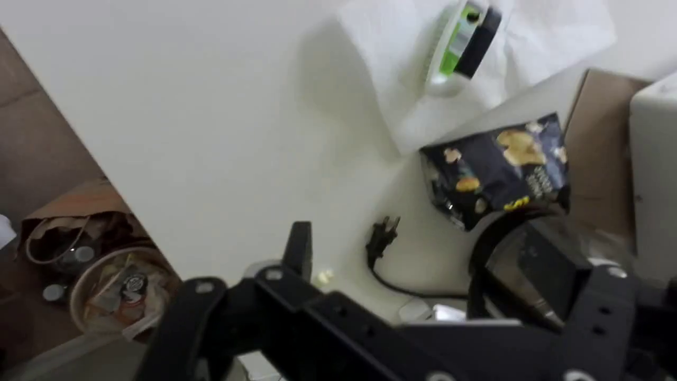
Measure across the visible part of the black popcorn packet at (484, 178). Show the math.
Actual size: about 15.8 cm
Endpoints: (428, 190), (567, 161)
Apparent size = sqrt((567 - 428)^2 + (190 - 161)^2) = 142 px
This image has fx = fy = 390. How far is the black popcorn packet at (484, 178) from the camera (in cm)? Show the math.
Distance from the camera = focal length * actual size / apparent size = 390 * 15.8 / 142 = 43.4 cm
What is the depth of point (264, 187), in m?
0.43
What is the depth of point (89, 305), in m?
0.82
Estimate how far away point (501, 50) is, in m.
0.42
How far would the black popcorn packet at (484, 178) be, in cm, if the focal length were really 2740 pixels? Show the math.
Distance from the camera = focal length * actual size / apparent size = 2740 * 15.8 / 142 = 304.9 cm
